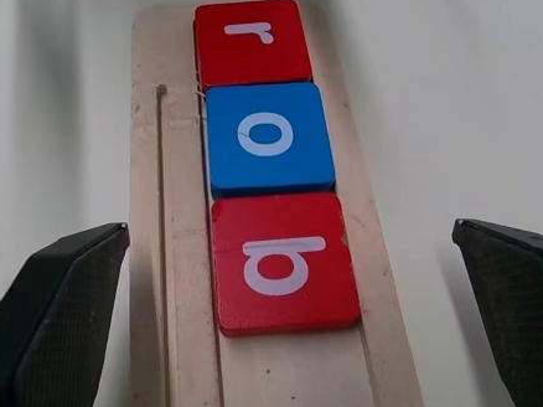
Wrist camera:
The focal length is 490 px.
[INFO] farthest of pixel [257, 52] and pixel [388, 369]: pixel [257, 52]
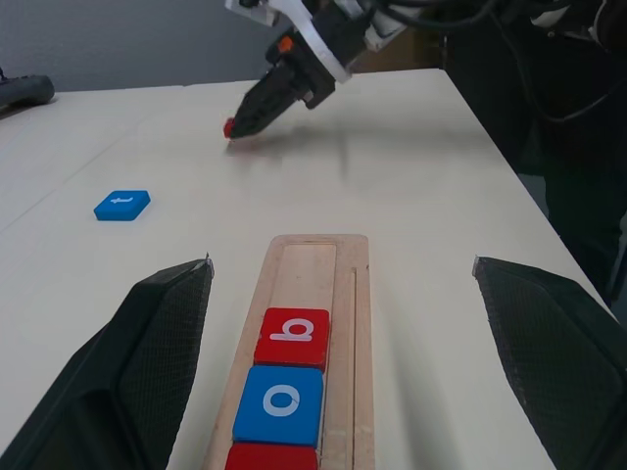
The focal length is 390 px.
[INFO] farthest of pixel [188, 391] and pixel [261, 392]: pixel [261, 392]
